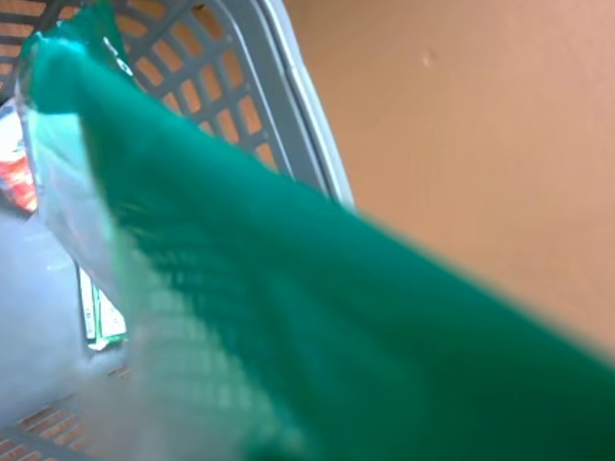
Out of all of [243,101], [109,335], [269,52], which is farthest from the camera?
[109,335]

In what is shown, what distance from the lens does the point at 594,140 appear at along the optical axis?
1.652 feet

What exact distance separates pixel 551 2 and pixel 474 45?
9.0 centimetres

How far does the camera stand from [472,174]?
1.946 ft

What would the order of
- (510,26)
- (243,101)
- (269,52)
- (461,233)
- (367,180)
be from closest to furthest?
(269,52), (243,101), (510,26), (461,233), (367,180)

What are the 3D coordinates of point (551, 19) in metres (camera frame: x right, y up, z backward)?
(0.268, 0.233, -0.507)

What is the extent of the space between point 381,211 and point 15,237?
46.3 centimetres

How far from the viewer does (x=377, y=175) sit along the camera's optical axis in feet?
2.225

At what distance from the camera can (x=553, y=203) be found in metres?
0.540

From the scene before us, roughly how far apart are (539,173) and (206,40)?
0.409 metres

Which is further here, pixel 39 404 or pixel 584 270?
pixel 584 270

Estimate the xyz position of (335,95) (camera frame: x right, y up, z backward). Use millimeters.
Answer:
(42, 201, -696)

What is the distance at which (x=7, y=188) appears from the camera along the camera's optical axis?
372mm

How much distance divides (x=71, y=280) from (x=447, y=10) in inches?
20.47

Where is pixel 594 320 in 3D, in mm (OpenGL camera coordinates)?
(338, -107, -538)

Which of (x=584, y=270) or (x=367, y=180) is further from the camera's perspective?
(x=367, y=180)

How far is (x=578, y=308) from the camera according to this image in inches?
21.47

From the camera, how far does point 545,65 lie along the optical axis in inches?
20.44

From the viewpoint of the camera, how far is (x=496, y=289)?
602mm

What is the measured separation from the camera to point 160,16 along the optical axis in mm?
335

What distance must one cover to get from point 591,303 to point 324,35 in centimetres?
50.8

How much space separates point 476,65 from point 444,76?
0.135 feet

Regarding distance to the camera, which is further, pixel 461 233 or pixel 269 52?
pixel 461 233
